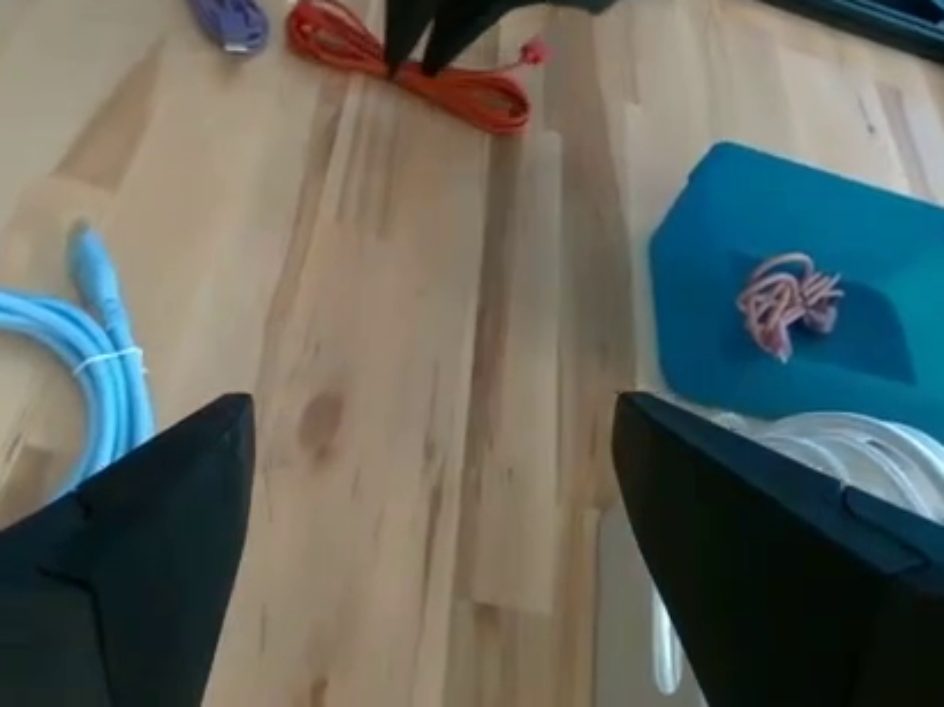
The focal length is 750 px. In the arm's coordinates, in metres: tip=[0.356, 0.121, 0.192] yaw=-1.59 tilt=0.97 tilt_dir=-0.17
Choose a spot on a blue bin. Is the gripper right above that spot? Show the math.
Blue bin: at (938, 360)
Where the gripper would land: (291, 644)
Offset right in the image ≈ 0.347 m
Offset up in the image ≈ 0.154 m
Image right, in the arm's axes = (cos(yaw), sin(yaw)) = (cos(-1.59), sin(-1.59)) = (-0.019, -1.000)
Image up, in the arm's axes = (-sin(yaw), cos(yaw)) = (1.000, -0.019)
Move = offset right × image right + offset up × image up = 0.347 × (-0.019, -1.000) + 0.154 × (1.000, -0.019) = (0.147, -0.350) m
Target = tip + move = (0.356, 0.121) + (0.147, -0.350) = (0.503, -0.229) m
Distance to move = √(0.147² + (-0.350)²) = 0.380 m
Lined up (within 0.02 m)? 0.380 ≥ 0.02, so no
